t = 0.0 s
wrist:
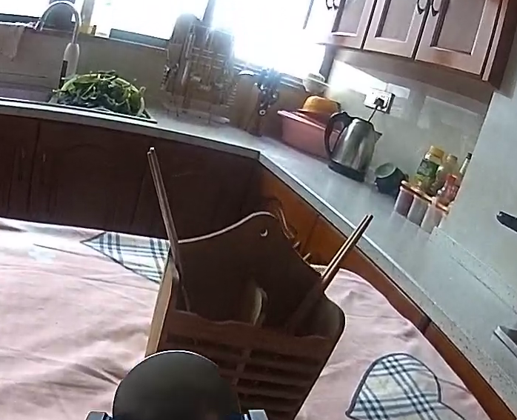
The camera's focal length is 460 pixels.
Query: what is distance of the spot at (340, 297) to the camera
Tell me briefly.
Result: Somewhere near 75.1 cm.
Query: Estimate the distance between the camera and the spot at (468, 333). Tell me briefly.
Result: It's 67.9 cm away.
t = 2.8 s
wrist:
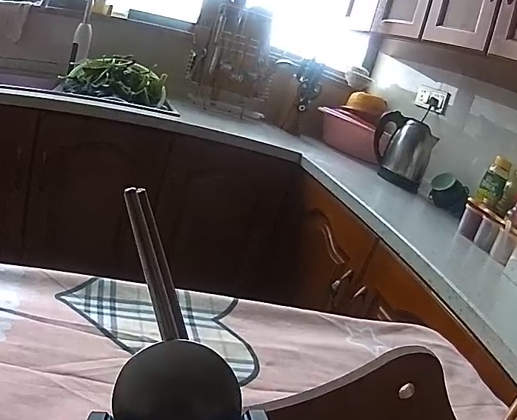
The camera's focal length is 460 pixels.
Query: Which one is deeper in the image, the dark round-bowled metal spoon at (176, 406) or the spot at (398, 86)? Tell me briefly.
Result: That's the spot at (398, 86).
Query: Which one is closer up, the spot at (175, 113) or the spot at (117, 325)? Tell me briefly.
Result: The spot at (117, 325) is closest.
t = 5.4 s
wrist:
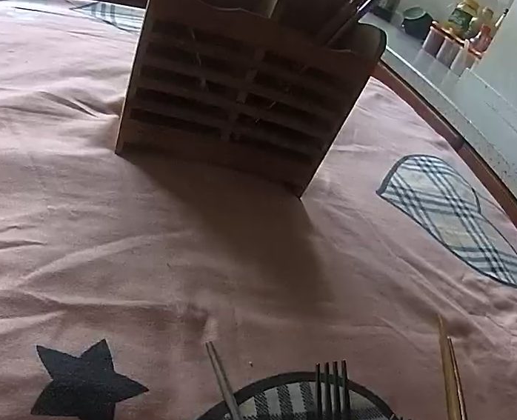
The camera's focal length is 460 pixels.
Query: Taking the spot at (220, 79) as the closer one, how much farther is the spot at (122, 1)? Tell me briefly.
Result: Something like 98.2 cm.
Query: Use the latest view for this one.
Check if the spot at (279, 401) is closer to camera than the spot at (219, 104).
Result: yes
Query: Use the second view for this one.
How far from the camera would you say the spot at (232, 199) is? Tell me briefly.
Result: That's 130.6 cm.
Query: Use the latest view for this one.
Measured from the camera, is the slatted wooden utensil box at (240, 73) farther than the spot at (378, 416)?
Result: yes
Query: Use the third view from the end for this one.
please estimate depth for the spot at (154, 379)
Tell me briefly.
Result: About 11.1 cm.
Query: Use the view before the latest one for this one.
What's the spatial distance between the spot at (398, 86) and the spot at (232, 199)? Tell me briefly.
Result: I'd say 102.1 cm.
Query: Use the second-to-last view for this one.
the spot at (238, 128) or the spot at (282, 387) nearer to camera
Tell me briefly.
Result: The spot at (282, 387), by the look of it.
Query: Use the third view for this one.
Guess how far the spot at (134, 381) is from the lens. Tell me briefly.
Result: Roughly 17.1 cm.
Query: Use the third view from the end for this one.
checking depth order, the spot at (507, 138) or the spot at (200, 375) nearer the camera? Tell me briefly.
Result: I'd say the spot at (200, 375).
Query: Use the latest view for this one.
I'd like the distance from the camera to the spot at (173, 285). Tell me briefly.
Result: It's about 22.1 cm away.
